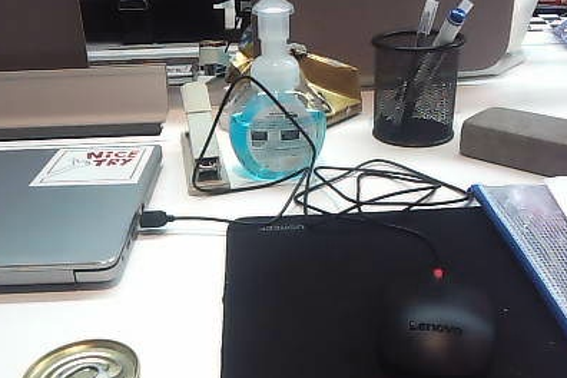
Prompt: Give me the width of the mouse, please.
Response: 5.8 cm

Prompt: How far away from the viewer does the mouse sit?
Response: 33.1 cm

